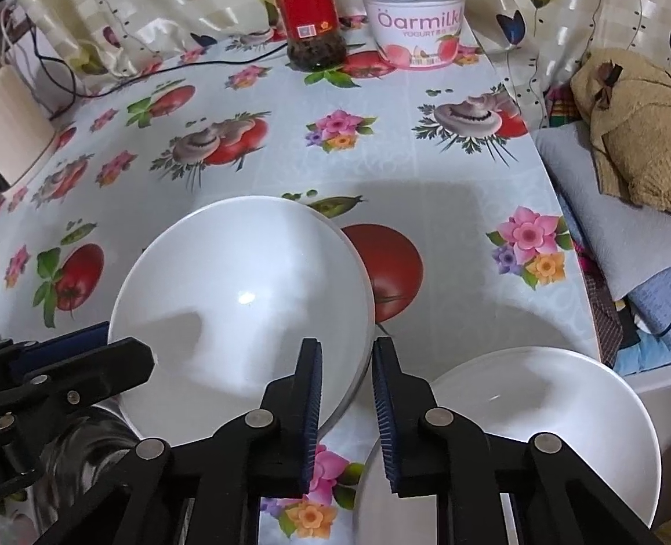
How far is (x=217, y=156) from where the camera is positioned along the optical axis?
0.288 metres

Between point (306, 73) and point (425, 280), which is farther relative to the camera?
point (306, 73)

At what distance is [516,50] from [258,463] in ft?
1.622

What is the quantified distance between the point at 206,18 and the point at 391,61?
0.968 ft

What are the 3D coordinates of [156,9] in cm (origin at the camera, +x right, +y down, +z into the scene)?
(-25.5, -36.5, 35.3)

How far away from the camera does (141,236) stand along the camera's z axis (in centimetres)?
25.8

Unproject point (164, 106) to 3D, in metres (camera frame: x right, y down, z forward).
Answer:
(-0.211, -0.201, 0.369)

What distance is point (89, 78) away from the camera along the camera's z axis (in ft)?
1.437

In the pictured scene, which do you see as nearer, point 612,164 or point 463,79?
point 463,79

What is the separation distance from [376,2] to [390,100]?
0.323ft

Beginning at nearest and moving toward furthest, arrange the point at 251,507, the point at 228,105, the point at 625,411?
the point at 251,507, the point at 625,411, the point at 228,105

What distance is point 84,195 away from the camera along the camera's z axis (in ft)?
1.021

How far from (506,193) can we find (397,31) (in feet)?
0.622

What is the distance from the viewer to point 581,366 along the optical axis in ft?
0.327

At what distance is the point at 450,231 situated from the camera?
207 mm

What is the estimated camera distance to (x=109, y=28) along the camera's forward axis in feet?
1.301

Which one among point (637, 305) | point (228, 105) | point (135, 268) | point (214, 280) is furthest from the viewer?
point (637, 305)

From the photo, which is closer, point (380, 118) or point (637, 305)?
point (380, 118)

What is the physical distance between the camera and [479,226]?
0.204 m

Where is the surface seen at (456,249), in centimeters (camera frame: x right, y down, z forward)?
(7.1, -1.3, 20.0)

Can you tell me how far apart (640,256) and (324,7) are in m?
0.465

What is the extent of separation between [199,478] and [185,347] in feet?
0.342

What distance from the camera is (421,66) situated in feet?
0.992
